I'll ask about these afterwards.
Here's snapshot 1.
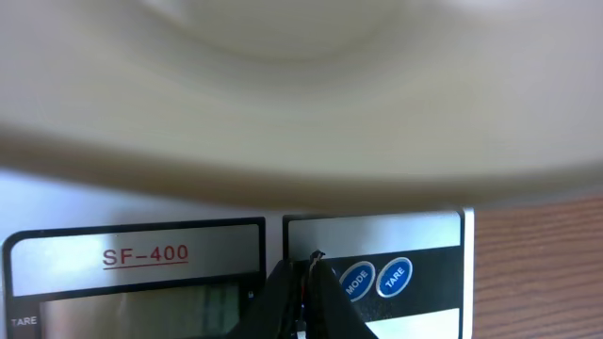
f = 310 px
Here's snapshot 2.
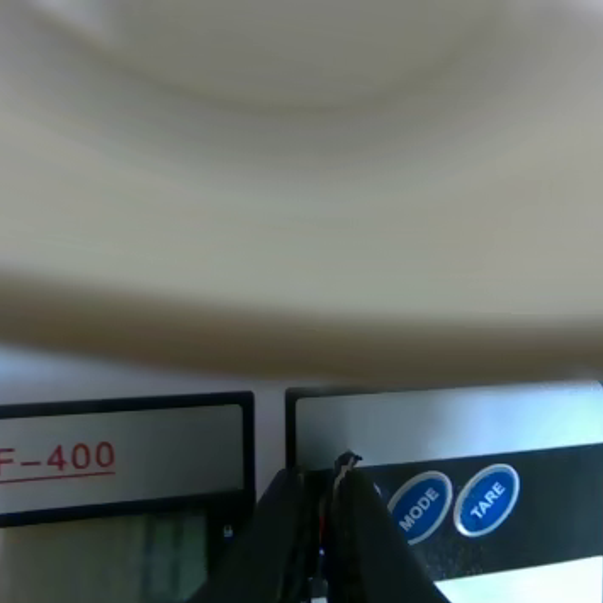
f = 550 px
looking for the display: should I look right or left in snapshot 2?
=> left
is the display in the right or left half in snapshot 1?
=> left
